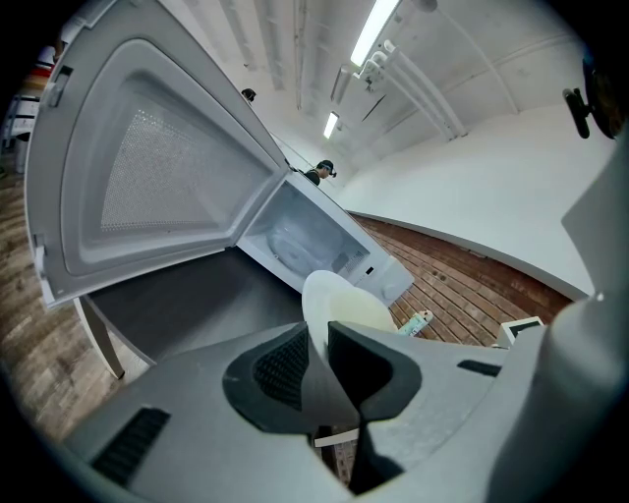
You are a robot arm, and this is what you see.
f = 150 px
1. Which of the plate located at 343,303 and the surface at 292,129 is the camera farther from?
The surface at 292,129.
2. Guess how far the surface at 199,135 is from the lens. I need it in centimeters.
10.1 centimetres.
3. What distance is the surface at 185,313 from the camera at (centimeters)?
15.2 centimetres.
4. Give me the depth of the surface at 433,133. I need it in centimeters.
152.9 centimetres.
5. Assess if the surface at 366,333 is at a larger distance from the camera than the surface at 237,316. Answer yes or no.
No.
